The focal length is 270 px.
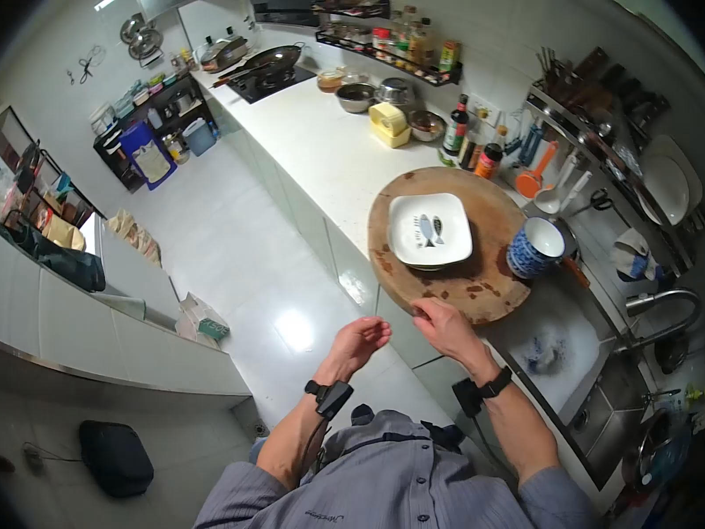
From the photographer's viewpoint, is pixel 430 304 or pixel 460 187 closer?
pixel 430 304

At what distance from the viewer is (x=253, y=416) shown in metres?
1.270

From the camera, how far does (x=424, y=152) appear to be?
2.942 ft

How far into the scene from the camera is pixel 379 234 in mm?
688

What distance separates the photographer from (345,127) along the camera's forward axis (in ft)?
3.299

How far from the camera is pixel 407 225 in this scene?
0.647m

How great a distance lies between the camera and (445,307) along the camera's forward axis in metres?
0.436

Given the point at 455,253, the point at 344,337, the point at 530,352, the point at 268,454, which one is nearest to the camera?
the point at 268,454

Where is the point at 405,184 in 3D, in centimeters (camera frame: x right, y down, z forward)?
(15.2, -23.1, 74.9)

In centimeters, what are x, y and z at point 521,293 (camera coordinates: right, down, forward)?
(43.0, 7.1, 59.1)

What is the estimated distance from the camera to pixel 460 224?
604mm

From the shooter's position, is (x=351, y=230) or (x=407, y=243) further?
(x=351, y=230)

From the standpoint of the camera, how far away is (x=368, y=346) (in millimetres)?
546

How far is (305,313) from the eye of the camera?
1486 millimetres

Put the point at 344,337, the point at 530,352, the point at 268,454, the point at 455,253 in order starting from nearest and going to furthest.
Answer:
the point at 268,454
the point at 344,337
the point at 455,253
the point at 530,352

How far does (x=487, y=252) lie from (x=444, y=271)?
5.42 inches

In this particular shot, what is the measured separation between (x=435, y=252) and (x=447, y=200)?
14.2 cm

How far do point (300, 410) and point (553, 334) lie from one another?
31.54 inches

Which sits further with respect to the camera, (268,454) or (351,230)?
(351,230)

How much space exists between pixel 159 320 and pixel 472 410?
1380 mm

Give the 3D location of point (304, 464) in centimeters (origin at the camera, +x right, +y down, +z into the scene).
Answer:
(-8.1, 33.3, 35.8)

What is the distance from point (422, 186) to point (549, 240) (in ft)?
1.251

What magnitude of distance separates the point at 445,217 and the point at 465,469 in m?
0.541
